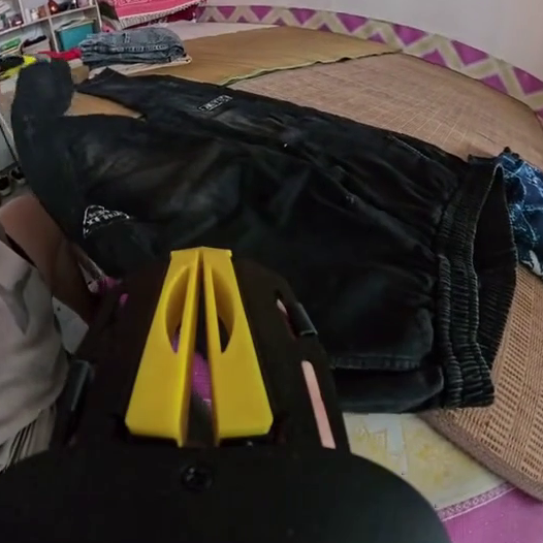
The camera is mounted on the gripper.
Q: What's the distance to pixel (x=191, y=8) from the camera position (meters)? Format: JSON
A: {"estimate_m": 2.48}
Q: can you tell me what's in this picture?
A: a black gripper with yellow fingers is held near a pair of dark pants with an elastic waist, laid out on a woven mat with other clothes nearby.
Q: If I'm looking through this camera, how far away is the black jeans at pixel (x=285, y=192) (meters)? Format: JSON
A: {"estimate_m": 0.46}
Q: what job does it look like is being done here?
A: handling laundry, maybe folding pants
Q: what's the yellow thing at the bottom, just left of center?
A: the gripper's fingers
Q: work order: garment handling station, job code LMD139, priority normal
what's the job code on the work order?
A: LMD139
